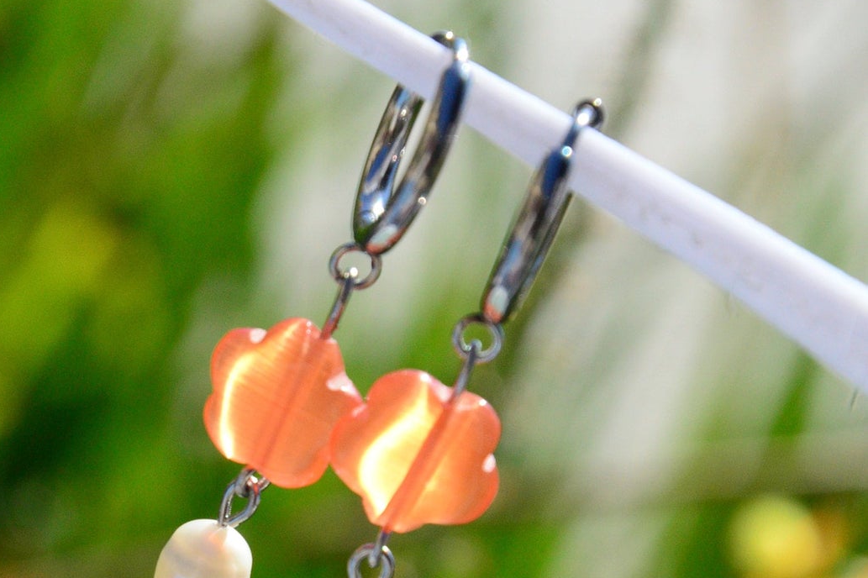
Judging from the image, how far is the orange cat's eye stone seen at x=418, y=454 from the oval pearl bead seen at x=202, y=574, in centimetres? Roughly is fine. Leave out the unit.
2
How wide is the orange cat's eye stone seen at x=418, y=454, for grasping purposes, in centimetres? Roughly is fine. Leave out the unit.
1
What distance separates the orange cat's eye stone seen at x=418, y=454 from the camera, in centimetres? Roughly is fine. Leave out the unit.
18
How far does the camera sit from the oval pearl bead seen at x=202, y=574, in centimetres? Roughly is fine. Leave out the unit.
18
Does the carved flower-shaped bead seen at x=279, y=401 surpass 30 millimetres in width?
No
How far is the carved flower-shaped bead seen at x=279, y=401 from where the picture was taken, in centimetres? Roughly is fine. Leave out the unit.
18
